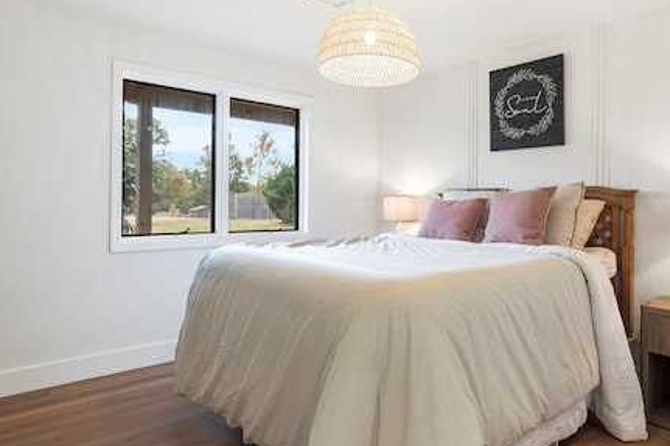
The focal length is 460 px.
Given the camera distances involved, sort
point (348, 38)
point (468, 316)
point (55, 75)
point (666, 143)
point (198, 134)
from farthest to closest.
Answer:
point (198, 134) > point (55, 75) > point (666, 143) > point (348, 38) > point (468, 316)

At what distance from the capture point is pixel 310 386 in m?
1.60

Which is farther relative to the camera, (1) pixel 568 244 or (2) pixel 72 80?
(2) pixel 72 80

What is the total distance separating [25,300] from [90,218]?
1.96ft

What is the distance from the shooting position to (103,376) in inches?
128

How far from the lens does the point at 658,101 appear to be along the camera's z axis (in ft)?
8.39

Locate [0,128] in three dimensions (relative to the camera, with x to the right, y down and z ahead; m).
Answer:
(-1.95, -0.57, 2.95)

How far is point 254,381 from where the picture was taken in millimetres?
1900

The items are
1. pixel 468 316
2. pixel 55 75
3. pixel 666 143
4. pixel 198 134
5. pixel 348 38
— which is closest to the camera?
pixel 468 316

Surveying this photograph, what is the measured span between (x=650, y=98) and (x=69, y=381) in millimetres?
4044

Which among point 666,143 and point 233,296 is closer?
point 233,296

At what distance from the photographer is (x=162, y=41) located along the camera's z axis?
3.46 meters

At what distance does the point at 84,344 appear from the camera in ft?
10.7

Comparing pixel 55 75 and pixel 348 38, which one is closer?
pixel 348 38

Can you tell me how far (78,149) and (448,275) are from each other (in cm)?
265

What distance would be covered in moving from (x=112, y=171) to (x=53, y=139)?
380 millimetres

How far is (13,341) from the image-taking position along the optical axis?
303 cm

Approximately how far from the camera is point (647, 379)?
2.27 m

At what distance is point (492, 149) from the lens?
3511mm

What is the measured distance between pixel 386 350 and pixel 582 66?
261 cm

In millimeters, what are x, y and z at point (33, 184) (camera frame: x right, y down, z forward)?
(-1831, -250, 3063)

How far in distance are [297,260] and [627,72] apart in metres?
2.40

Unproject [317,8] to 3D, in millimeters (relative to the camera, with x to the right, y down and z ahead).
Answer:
(-97, -1347, 2845)
